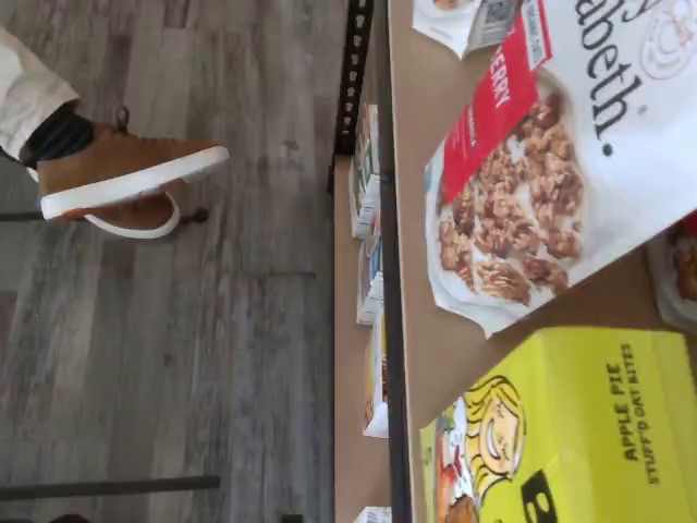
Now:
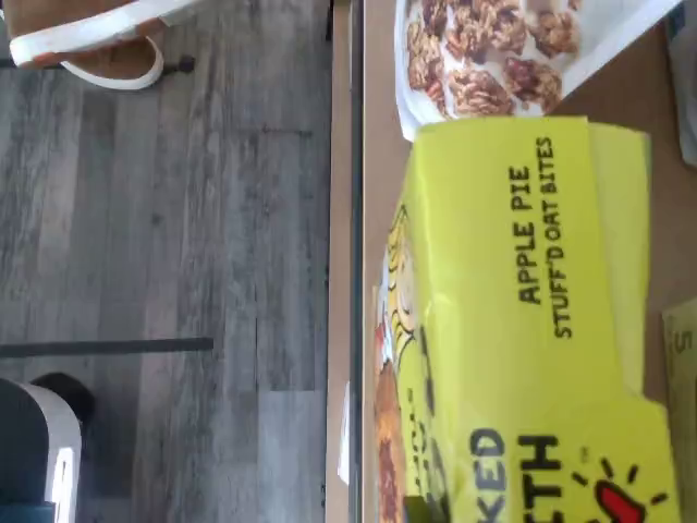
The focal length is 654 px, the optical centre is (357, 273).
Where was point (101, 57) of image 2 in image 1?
[123, 210]
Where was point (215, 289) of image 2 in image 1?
[223, 425]
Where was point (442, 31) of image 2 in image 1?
[471, 232]
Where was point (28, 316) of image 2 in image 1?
[40, 457]
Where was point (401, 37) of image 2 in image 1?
[432, 229]
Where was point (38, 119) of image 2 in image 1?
[60, 266]
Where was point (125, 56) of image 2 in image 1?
[146, 209]
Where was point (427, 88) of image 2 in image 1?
[457, 270]
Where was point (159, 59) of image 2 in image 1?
[176, 211]
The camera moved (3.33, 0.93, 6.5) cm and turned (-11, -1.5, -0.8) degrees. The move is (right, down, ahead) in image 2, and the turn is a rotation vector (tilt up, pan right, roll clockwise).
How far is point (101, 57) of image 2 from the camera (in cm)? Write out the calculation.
Match in image 1: (123, 210)
Lens distortion: small
With the camera's turn undone = (123, 210) rotated by (11, 1.5, 0.8) degrees = (135, 77)
Disparity in x = 135 - 101 = 34 px
Pixels from centre = 135 - 357 = -222 px
Depth = (focal length · move right - pixels from centre · move ahead) / disparity = (654 · 3.33 - (-222) · 6.5) / 34 = (2177.82 - (-1443)) / 34 = 3620.82 / 34 = 106.5 cm
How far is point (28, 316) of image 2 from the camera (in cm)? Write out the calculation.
Match in image 1: (40, 457)
Lens distortion: small
With the camera's turn undone = (40, 457) rotated by (11, 1.5, 0.8) degrees = (69, 321)
Disparity in x = 69 - 28 = 41 px
Pixels from centre = 69 - 357 = -288 px
Depth = (focal length · move right - pixels from centre · move ahead) / disparity = (654 · 3.33 - (-288) · 6.5) / 41 = (2177.82 - (-1872)) / 41 = 4049.82 / 41 = 98.8 cm
